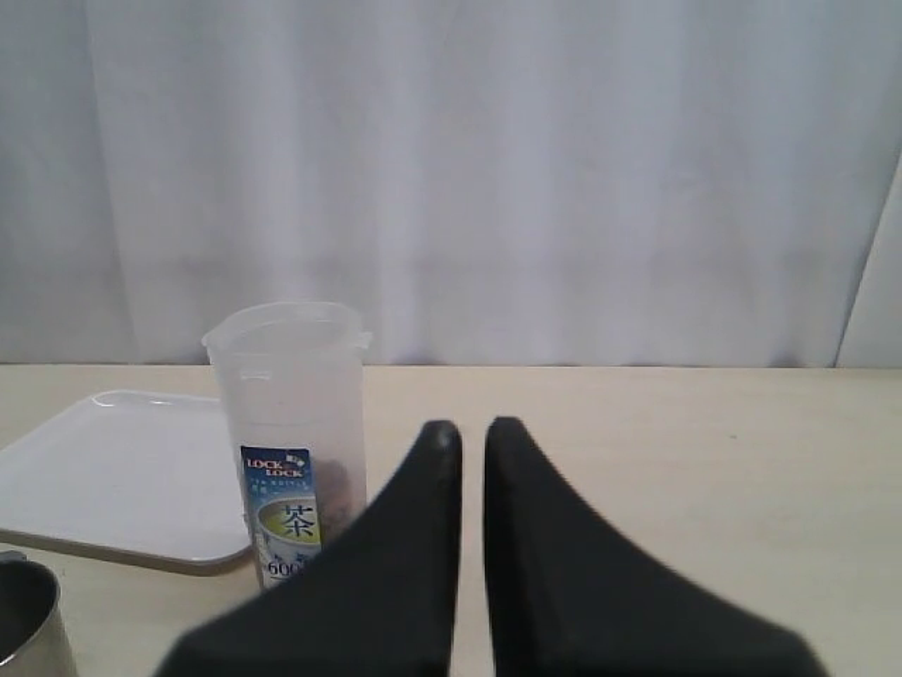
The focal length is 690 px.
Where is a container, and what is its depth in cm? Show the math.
Position in the image: (286, 363)
Endpoints: (235, 452), (361, 423)
Size in the image = √((361 − 235)² + (452 − 423)²) = 129 px
True size ≈ 6.8 cm
Distance from the camera = focal length × true size ÷ size in the image = 690 × 6.8 ÷ 129 = 36.4 cm
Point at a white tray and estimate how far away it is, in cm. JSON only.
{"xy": [130, 473], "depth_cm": 56.2}
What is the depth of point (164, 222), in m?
0.698
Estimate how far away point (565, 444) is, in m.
0.589
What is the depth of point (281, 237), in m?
0.699
